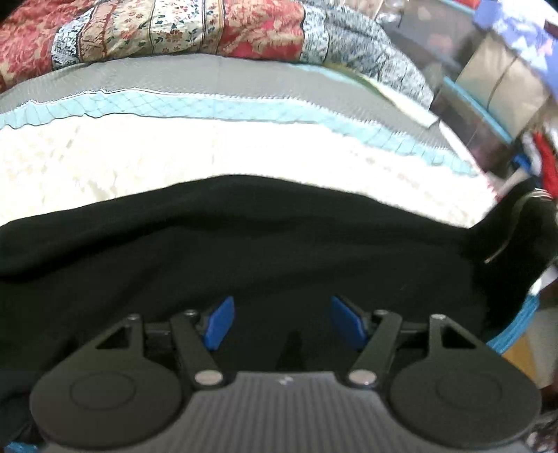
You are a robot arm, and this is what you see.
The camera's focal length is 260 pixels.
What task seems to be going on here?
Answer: It looks like a bed is being made or its covers are being arranged.
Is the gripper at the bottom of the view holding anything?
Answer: No, its two fingers are apart and nothing can be seen held between them.
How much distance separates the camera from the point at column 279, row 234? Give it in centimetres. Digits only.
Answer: 24.2
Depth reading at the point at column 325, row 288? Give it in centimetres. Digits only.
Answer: 22.7
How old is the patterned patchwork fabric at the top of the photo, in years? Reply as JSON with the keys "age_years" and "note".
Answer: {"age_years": null, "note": "The age of the fabric can't be told from the photo."}
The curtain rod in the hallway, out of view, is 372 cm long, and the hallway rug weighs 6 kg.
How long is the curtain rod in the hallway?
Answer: 372 cm long
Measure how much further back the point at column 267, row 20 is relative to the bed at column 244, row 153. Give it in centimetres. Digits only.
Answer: 14.3
